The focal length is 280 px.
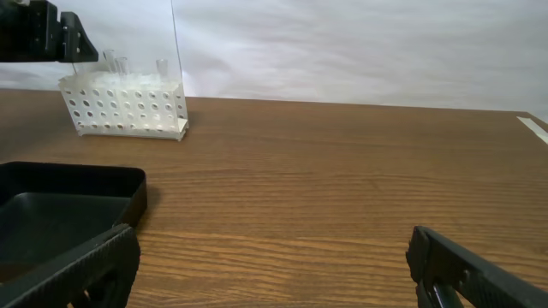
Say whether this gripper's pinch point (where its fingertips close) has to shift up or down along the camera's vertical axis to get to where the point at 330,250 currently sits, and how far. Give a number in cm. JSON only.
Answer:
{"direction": "down", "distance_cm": 7.0}

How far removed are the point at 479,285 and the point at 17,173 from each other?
0.448 metres

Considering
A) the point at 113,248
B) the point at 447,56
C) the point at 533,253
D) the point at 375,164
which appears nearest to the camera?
the point at 113,248

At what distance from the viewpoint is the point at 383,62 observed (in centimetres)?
57.5

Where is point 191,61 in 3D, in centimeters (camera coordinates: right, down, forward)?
(-16.9, -19.8, 58.0)

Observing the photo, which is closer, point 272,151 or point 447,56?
point 272,151

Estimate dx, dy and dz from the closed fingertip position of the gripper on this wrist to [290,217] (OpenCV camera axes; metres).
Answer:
(0.021, 0.043, 0.239)

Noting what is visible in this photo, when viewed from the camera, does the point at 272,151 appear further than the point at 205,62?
No

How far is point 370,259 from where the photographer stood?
0.292 meters

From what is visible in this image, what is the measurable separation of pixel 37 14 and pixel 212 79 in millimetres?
307

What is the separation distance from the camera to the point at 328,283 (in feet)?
0.878

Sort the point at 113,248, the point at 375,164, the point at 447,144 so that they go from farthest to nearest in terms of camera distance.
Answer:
the point at 447,144, the point at 375,164, the point at 113,248

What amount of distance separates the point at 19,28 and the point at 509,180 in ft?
2.274

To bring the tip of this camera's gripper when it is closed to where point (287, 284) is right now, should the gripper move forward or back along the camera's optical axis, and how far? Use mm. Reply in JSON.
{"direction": "forward", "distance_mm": 167}

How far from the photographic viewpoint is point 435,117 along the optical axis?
586mm

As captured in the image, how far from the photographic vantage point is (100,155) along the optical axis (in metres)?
0.429

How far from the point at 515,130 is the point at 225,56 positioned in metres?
0.598

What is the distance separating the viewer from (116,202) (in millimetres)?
344

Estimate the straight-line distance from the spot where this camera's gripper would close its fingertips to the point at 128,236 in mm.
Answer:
49

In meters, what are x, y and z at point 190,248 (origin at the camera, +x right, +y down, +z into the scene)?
(-0.087, 0.097, 0.295)

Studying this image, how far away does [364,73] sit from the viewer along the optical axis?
1.934 feet

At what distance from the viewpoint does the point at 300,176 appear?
0.404 metres

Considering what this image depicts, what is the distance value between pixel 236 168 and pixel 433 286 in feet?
1.136

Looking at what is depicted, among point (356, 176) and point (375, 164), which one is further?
point (375, 164)

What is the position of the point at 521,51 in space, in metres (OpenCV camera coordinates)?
(0.493, -0.208, 0.553)

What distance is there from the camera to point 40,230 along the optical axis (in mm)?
305

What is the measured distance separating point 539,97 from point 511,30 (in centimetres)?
18.3
